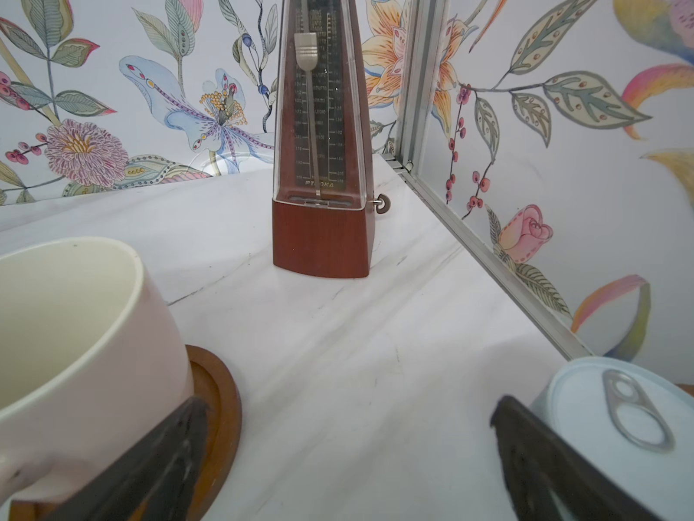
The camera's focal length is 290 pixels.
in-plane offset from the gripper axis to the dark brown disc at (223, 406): left: 0.073 meters / down: 0.072 meters
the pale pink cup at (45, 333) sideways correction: left: 0.143 meters
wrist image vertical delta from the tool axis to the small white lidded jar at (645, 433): down: 0.032 meters
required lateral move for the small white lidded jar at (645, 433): right
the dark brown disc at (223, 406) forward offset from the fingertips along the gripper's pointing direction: 0.055 meters
